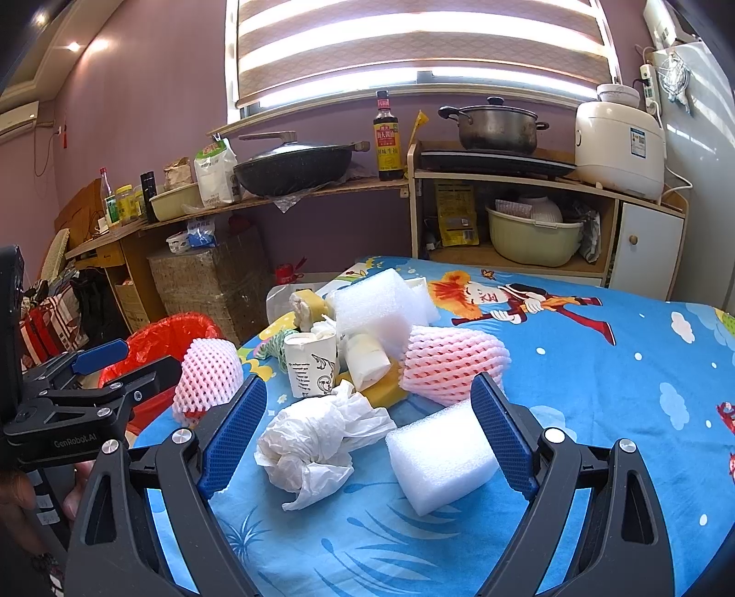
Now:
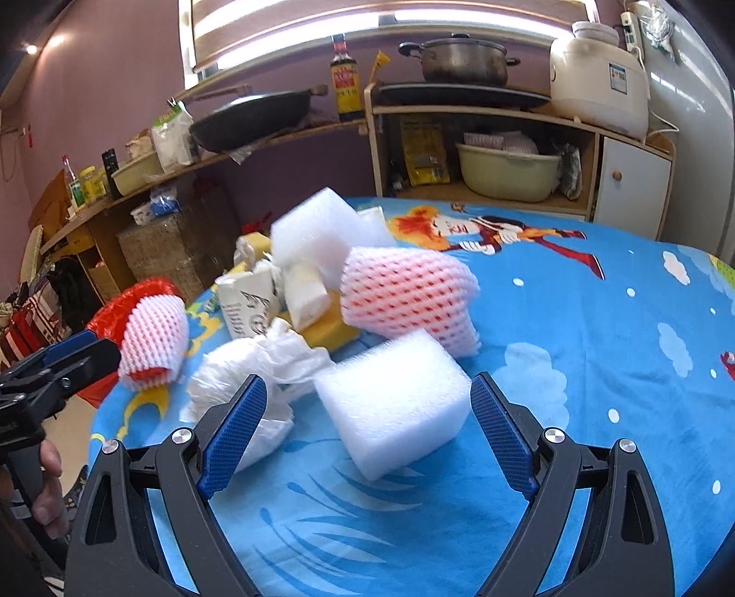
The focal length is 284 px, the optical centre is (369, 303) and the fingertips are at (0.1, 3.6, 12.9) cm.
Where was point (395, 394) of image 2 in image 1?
[452, 450]
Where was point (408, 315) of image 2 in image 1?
[457, 386]
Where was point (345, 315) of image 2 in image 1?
[404, 382]
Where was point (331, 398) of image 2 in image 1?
[403, 452]
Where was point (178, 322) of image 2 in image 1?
[236, 369]
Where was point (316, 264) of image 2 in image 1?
[378, 337]
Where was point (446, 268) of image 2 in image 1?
[489, 348]
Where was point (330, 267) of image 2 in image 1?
[393, 341]
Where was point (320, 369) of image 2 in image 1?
[381, 426]
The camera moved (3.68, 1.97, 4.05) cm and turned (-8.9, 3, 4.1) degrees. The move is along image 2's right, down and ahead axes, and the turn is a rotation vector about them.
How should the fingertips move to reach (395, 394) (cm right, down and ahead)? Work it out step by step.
Same point in image 1: (452, 450)
Lens distortion: too large to triangulate
Depth ≈ 13.1 cm
Right of the camera ≈ 1.2 cm
Down from the camera ≈ 4.4 cm
From the fingertips = (right, down, depth) − fingertips = (1.2, 4.4, 13.1) − (0.1, 3.6, 12.9) = (1.1, 0.8, 0.2) cm
Between the fingers? yes
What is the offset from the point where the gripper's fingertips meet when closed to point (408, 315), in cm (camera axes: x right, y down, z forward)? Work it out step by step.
Same point in image 1: (457, 386)
Lens distortion: too large to triangulate
Depth ≈ 18.1 cm
Right of the camera = (x − centre x) × depth / focal length = (408 − 369) × 18.1 / 284 = 2.5 cm
Down from the camera = (y − centre y) × depth / focal length = (315 − 303) × 18.1 / 284 = 0.8 cm
From the fingertips = (right, down, depth) − fingertips = (2.5, 0.8, 18.1) − (0.1, 3.6, 12.9) = (2.4, -2.8, 5.2) cm
Between the fingers? no
